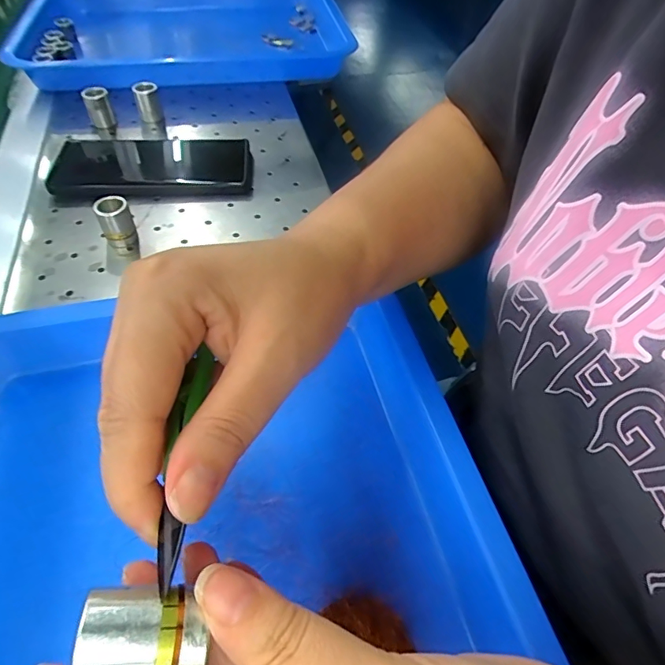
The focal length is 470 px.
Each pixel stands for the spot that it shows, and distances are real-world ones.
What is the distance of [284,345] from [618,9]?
0.176m

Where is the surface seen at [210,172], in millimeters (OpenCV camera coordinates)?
(-105, -137, 405)

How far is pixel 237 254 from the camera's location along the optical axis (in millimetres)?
151

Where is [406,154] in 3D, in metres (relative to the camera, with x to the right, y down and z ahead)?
(0.043, -0.102, 0.270)

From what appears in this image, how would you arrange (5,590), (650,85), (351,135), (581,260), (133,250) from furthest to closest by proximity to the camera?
(351,135)
(133,250)
(5,590)
(581,260)
(650,85)

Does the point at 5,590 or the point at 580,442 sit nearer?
the point at 580,442

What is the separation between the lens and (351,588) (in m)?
0.206

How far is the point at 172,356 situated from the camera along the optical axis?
137 mm

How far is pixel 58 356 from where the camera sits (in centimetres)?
27.8

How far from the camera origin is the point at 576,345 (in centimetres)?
18.5

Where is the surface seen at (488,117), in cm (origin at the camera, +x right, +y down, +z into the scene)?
(9.1, -12.5, 27.4)

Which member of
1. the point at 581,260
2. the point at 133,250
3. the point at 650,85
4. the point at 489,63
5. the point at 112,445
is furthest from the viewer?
the point at 133,250

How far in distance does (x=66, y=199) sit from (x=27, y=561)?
0.922 ft

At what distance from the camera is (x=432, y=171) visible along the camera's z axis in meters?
0.260

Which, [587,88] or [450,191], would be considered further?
[450,191]

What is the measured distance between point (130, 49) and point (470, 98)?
64.6 cm

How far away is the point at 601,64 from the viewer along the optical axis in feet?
0.597

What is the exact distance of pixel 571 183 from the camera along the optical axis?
7.04 inches

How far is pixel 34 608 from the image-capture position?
9.28 inches

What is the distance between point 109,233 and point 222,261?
0.799ft

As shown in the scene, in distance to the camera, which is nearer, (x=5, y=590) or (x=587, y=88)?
(x=587, y=88)

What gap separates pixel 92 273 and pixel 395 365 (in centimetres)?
22.9

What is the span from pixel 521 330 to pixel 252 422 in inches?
4.97
